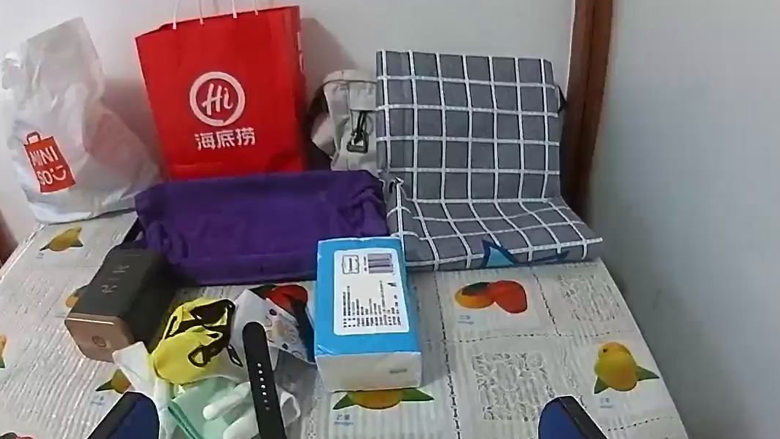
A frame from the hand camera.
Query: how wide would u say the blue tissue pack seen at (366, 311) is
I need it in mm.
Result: roughly 90 mm
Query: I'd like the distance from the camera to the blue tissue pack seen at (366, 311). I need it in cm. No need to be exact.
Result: roughly 39 cm
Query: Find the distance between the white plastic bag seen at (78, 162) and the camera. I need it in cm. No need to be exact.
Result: roughly 57 cm
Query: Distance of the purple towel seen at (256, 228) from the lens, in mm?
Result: roughly 602 mm
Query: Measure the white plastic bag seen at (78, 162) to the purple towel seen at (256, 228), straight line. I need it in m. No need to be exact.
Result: roughly 0.30 m
